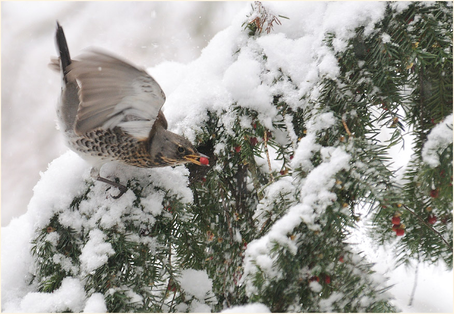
Input: what is distance of the bird @ column 115, row 114 to the camera
(in metres)
Output: 0.55 m
